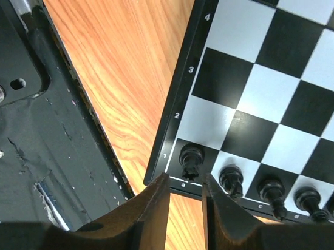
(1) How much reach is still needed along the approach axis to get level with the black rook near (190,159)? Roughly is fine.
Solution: 3cm forward.
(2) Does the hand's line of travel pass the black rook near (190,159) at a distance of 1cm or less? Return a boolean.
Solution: False
